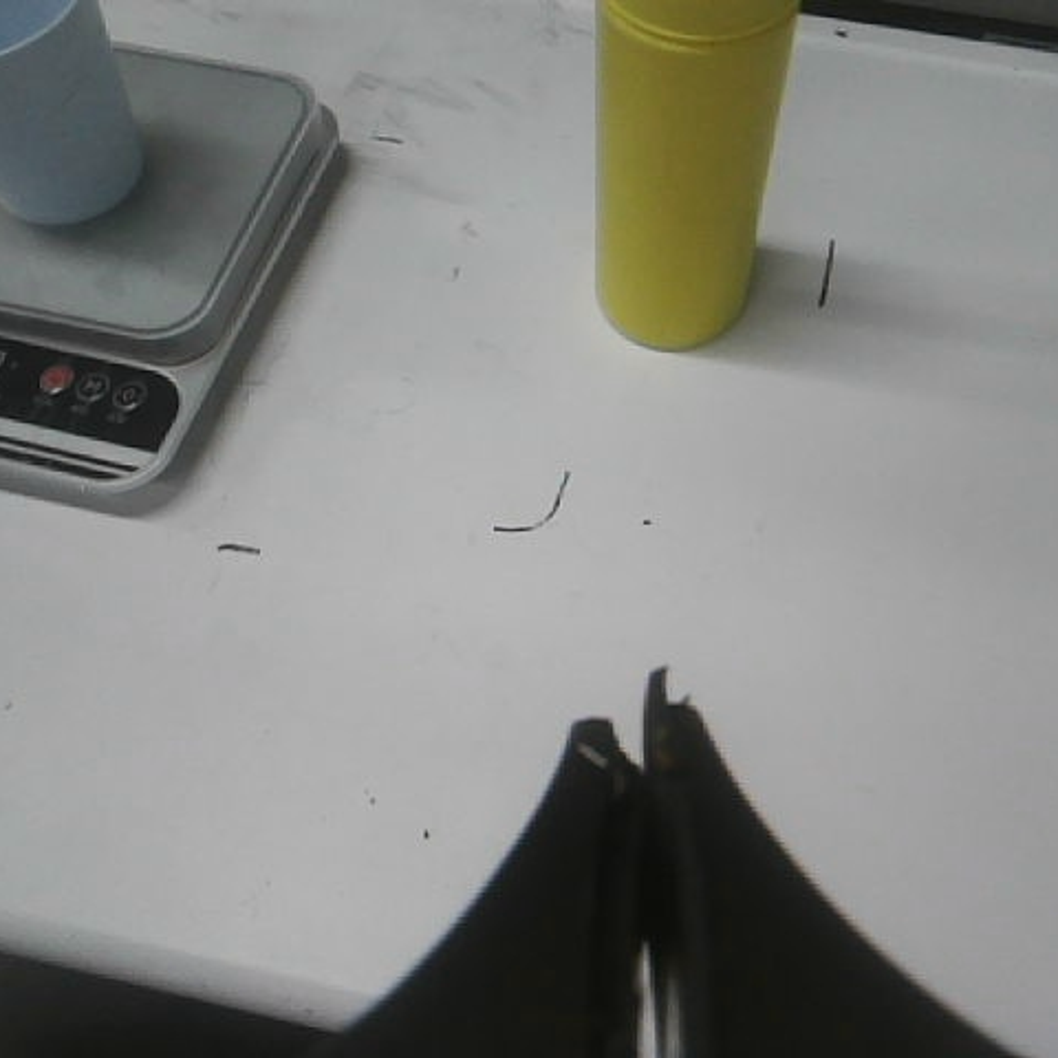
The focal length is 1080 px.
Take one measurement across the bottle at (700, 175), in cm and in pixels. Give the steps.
True size ≈ 5.9 cm
Edges: (598, 175), (765, 175)
Size in the image = 765 - 598 = 167 px
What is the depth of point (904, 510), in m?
0.409
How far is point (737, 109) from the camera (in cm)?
34.6
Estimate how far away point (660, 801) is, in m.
0.092
